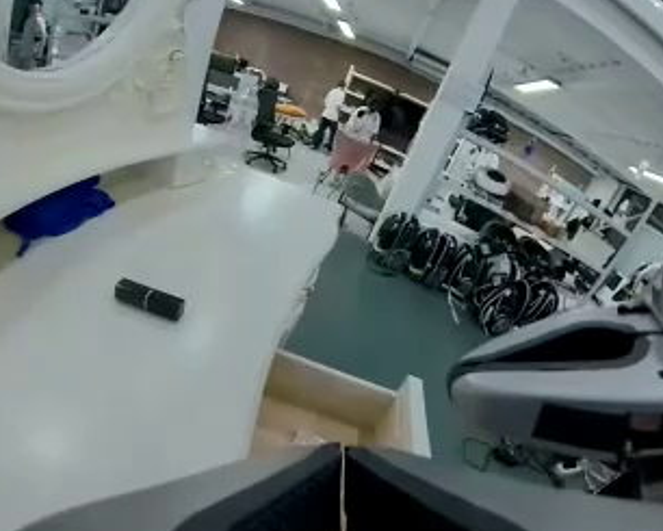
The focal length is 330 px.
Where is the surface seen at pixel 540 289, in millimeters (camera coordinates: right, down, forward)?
(1733, 181, 2434)

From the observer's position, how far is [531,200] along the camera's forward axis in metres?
2.546

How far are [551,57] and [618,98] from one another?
2.942 ft

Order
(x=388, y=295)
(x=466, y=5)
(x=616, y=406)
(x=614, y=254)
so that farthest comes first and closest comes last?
(x=466, y=5) > (x=614, y=254) > (x=388, y=295) > (x=616, y=406)

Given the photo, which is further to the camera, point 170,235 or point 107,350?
point 170,235

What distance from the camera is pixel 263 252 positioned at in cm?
51.1

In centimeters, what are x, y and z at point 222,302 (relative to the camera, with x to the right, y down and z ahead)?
(-13.1, 4.3, 38.0)

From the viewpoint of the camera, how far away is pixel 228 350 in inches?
12.73

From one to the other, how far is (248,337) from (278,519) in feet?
0.967

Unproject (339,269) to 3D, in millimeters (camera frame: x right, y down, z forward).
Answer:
(52, 29, 2247)

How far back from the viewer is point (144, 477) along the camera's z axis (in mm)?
189

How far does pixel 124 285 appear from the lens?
1.027 feet

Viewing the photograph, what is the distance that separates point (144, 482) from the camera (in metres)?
0.187

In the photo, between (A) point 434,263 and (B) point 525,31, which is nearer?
(A) point 434,263

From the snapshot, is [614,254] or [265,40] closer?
[614,254]

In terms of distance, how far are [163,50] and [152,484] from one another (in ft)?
2.211

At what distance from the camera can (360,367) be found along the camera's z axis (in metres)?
1.506

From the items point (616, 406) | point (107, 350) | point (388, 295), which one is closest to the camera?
point (616, 406)

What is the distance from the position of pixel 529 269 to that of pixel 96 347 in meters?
3.057

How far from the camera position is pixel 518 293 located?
7.284 ft

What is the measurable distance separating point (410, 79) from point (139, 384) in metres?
5.250

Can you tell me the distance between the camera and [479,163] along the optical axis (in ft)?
8.763

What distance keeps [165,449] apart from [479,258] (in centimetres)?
255.8
